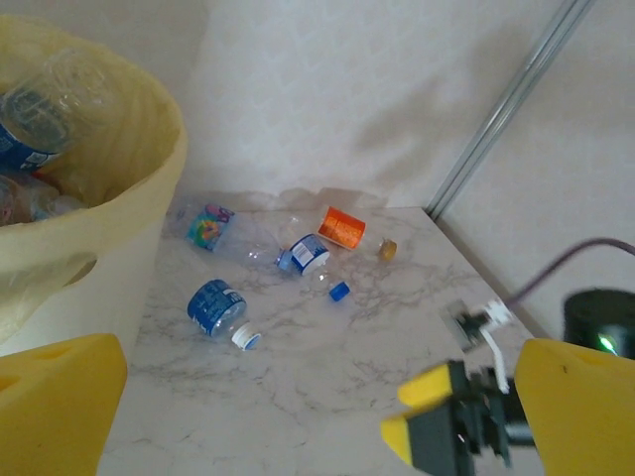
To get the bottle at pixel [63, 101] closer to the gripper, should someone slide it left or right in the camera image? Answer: right
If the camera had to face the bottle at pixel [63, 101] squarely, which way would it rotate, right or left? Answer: left
